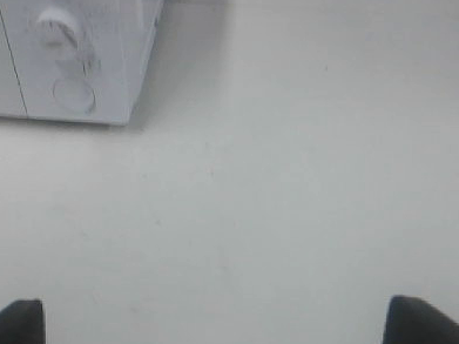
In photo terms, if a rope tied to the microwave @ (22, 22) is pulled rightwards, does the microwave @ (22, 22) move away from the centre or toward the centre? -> Toward the centre
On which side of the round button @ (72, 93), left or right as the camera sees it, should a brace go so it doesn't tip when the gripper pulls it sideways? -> Right
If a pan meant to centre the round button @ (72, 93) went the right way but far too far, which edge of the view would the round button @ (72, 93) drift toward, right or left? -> Right
